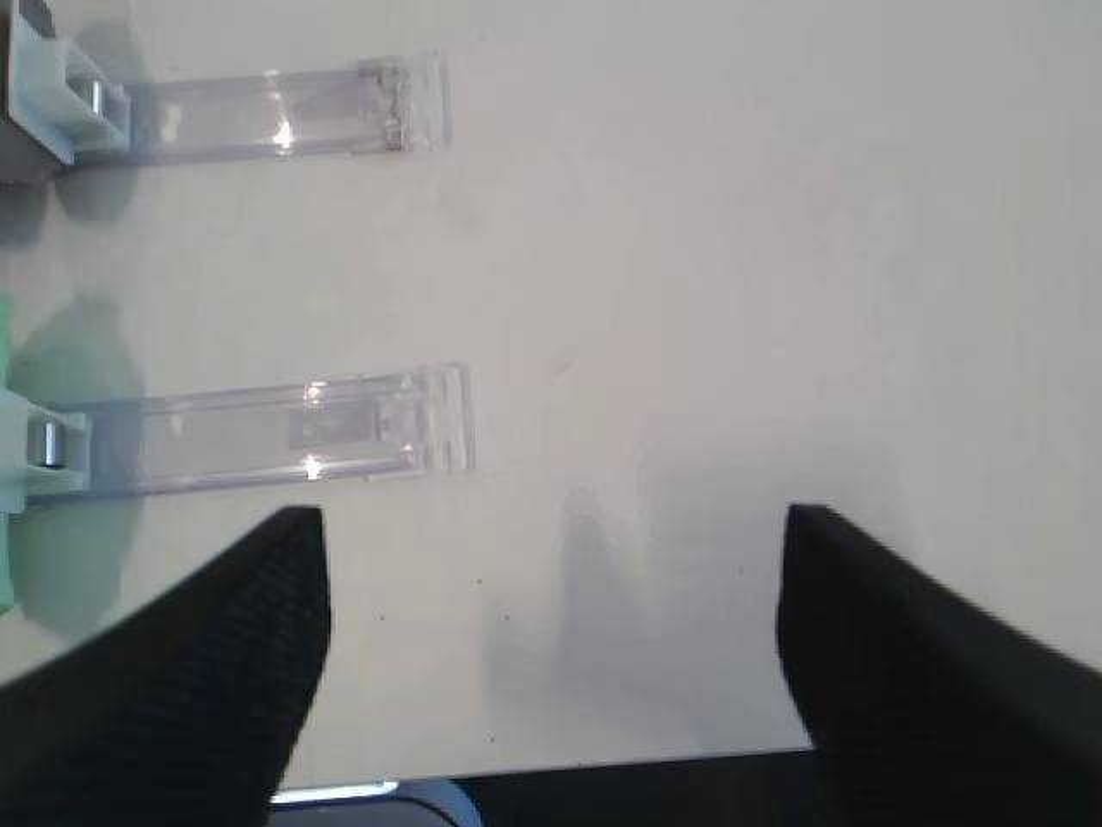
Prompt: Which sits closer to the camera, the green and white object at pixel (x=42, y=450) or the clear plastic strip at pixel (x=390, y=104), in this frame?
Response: The green and white object

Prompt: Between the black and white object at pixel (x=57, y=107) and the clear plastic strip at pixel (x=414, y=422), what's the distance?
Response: 15.9cm

